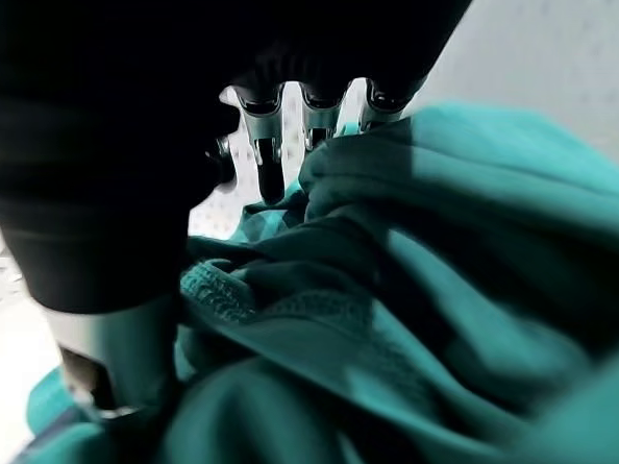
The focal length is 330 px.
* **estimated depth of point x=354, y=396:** 6.4 centimeters
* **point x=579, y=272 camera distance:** 7.9 centimeters
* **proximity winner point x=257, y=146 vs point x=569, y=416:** point x=569, y=416
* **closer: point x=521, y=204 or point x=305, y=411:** point x=305, y=411
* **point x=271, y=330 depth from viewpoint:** 7.4 centimeters
